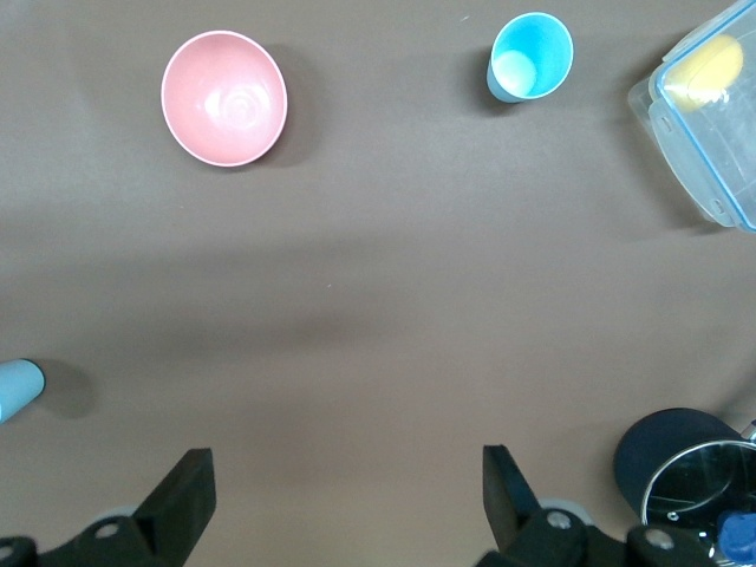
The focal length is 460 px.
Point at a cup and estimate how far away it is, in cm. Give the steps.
Position in the image: (532, 53)
Edges: (492, 51), (571, 67)
Size in pixels = √((571 - 492)² + (67 - 51)²) = 81 px
Actual size ≈ 8.5 cm
Distance = focal length × actual size / size in pixels = 460 × 8.5 / 81 = 48.3 cm
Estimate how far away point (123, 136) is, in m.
0.544
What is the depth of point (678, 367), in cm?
57.0
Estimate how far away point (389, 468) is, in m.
0.624
